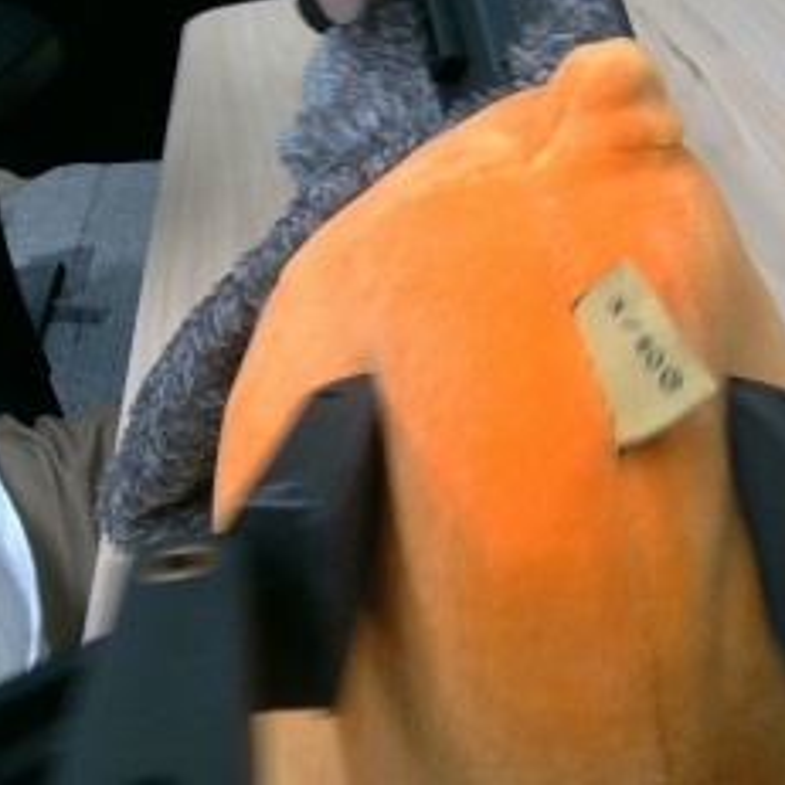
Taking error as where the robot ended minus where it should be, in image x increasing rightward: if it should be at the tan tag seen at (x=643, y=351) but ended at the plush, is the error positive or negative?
negative
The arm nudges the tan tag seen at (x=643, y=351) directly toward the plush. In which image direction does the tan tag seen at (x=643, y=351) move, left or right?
left
